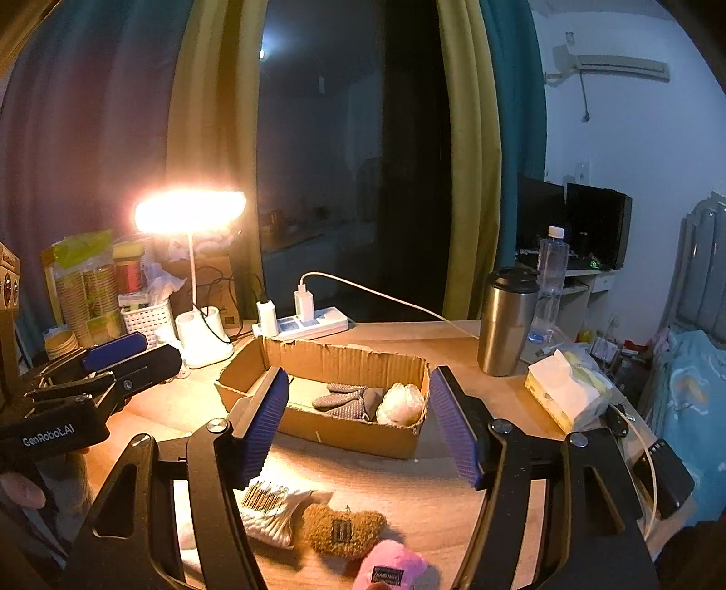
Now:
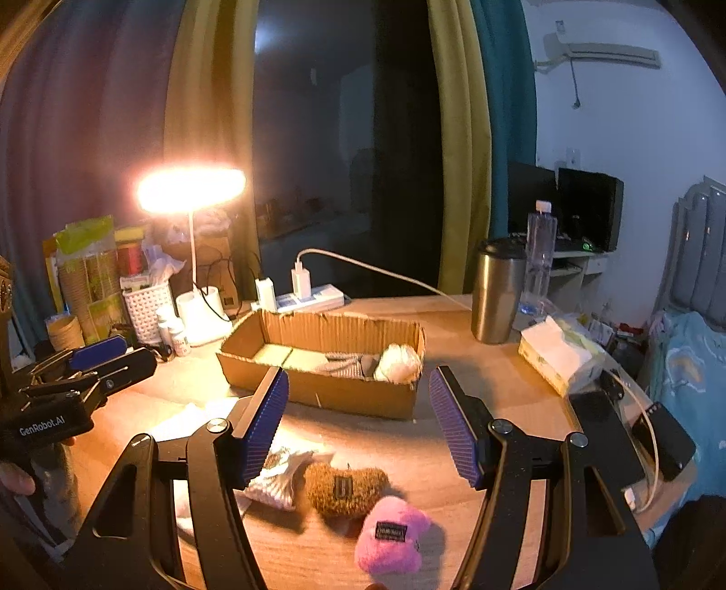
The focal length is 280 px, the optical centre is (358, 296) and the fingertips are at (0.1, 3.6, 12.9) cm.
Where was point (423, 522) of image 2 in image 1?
[420, 565]
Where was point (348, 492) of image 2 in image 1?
[347, 536]
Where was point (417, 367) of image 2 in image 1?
[421, 409]
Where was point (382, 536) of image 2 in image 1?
[378, 580]
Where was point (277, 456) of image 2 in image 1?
[275, 496]
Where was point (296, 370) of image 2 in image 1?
[296, 408]
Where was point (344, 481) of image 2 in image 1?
[343, 525]
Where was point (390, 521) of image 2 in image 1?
[386, 566]
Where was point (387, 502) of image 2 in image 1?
[384, 547]
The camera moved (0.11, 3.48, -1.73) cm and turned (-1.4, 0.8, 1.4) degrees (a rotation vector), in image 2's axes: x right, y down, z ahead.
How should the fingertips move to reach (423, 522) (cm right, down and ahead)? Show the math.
Match in image 1: (420, 565)
Lens distortion: too large to triangulate
Depth by eye ≈ 17.0 cm
Right of the camera ≈ 5.3 cm
Down from the camera ≈ 18.5 cm
From the fingertips = (right, down, depth) − fingertips = (5.3, 18.5, 17.0) − (0.1, 3.6, 12.9) = (5.2, 14.9, 4.1) cm
Between the fingers? no
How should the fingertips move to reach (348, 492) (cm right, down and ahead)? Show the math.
Match in image 1: (347, 536)
Lens distortion: too large to triangulate
Depth by eye ≈ 19.4 cm
Right of the camera ≈ -0.9 cm
Down from the camera ≈ 16.5 cm
From the fingertips = (right, down, depth) − fingertips = (-0.9, 16.5, 19.4) − (0.1, 3.6, 12.9) = (-1.0, 12.9, 6.5) cm
Between the fingers? no
